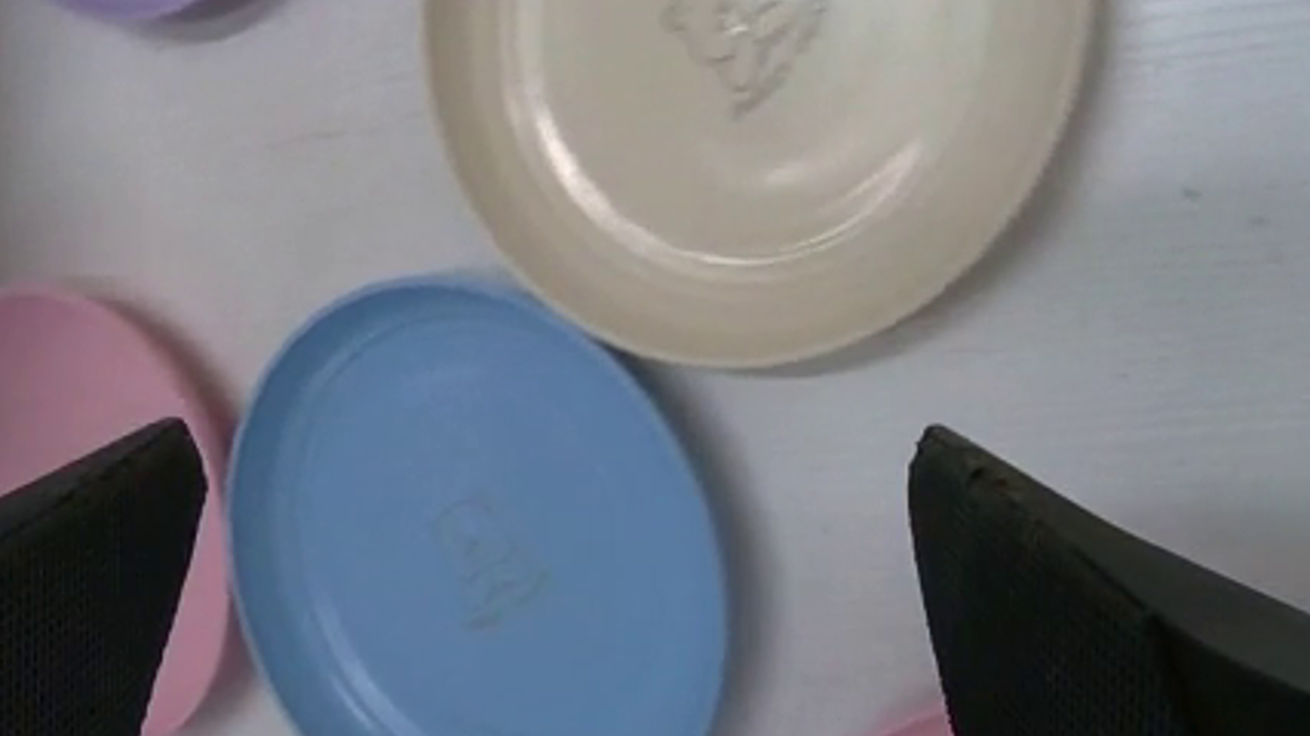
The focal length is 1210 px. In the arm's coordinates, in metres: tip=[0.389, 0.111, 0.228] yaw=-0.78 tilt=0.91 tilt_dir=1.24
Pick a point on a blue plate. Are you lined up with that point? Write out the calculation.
Blue plate: pixel (483, 568)
Where the gripper would land if it went straight down: (957, 318)
Error right in the image ≈ -0.158 m
Error up in the image ≈ -0.096 m
Image right, in the arm's axes = (cos(yaw), sin(yaw)) = (cos(-0.78), sin(-0.78)) = (0.711, -0.703)
Image up, in the arm's axes = (-sin(yaw), cos(yaw)) = (0.703, 0.711)
Move = error right × image right + error up × image up = -0.158 × (0.711, -0.703) + (-0.096) × (0.703, 0.711) = (-0.180, 0.043) m
Target = tip + move = (0.389, 0.111) + (-0.180, 0.043) = (0.209, 0.154) m
Distance to move = √((-0.180)² + 0.043²) = 0.185 m
Lined up (within 0.02 m)? 0.185 ≥ 0.02, so no
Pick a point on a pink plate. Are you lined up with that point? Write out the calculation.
Pink plate: pixel (44, 375)
Where the gripper would land if it went straight down: (957, 318)
Error right in the image ≈ -0.381 m
Error up in the image ≈ -0.043 m
Image right, in the arm's axes = (cos(yaw), sin(yaw)) = (cos(-0.78), sin(-0.78)) = (0.711, -0.703)
Image up, in the arm's axes = (-sin(yaw), cos(yaw)) = (0.703, 0.711)
Move = error right × image right + error up × image up = -0.381 × (0.711, -0.703) + (-0.043) × (0.703, 0.711) = (-0.301, 0.237) m
Target = tip + move = (0.389, 0.111) + (-0.301, 0.237) = (0.088, 0.348) m
Distance to move = √((-0.301)² + 0.237²) = 0.383 m
Lined up (within 0.02 m)? 0.383 ≥ 0.02, so no
